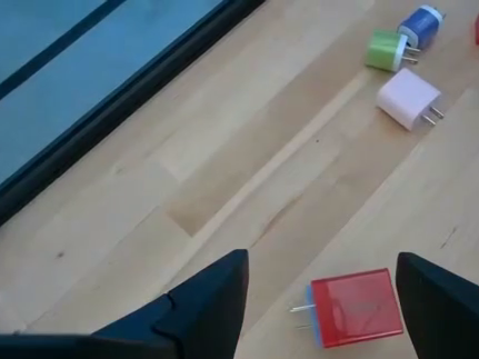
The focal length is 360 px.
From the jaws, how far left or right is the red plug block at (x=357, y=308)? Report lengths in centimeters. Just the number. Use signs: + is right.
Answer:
3.7
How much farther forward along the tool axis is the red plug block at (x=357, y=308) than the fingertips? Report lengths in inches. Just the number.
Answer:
4.3
